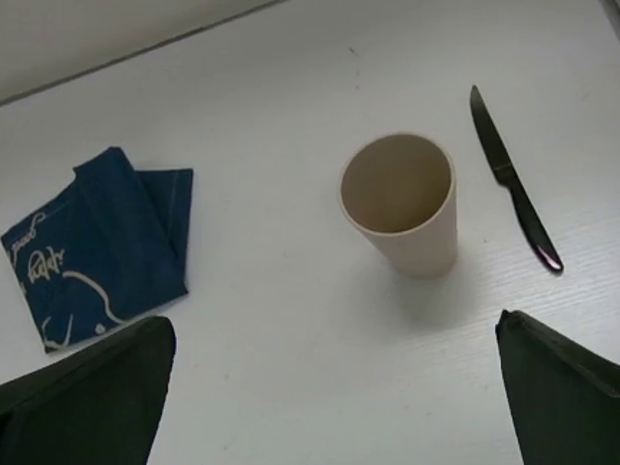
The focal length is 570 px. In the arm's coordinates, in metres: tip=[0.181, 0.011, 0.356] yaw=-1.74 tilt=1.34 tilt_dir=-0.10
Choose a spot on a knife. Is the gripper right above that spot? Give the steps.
Knife: at (500, 161)
Going straight down, the gripper lands at: (475, 460)
Error right in the picture ≈ 0.050 m
Error up in the picture ≈ 0.260 m
Picture right, in the arm's axes = (cos(yaw), sin(yaw)) = (cos(-1.74), sin(-1.74)) = (-0.168, -0.986)
Picture up, in the arm's axes = (-sin(yaw), cos(yaw)) = (0.986, -0.168)
Move = error right × picture right + error up × picture up = 0.050 × (-0.168, -0.986) + 0.260 × (0.986, -0.168) = (0.248, -0.093) m
Target = tip + move = (0.181, 0.011) + (0.248, -0.093) = (0.429, -0.082) m
Length of the move = √(0.248² + (-0.093)²) = 0.265 m
Lined up (within 0.02 m)? 0.265 ≥ 0.02, so no
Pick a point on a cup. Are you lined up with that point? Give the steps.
Cup: at (398, 190)
Going straight down, the gripper lands at: (475, 460)
Error right in the picture ≈ -0.035 m
Error up in the picture ≈ 0.202 m
Picture right, in the arm's axes = (cos(yaw), sin(yaw)) = (cos(-1.74), sin(-1.74)) = (-0.168, -0.986)
Picture up, in the arm's axes = (-sin(yaw), cos(yaw)) = (0.986, -0.168)
Move = error right × picture right + error up × picture up = -0.035 × (-0.168, -0.986) + 0.202 × (0.986, -0.168) = (0.205, 0.001) m
Target = tip + move = (0.181, 0.011) + (0.205, 0.001) = (0.386, 0.012) m
Length of the move = √(0.205² + 0.001²) = 0.205 m
Lined up (within 0.02 m)? 0.205 ≥ 0.02, so no
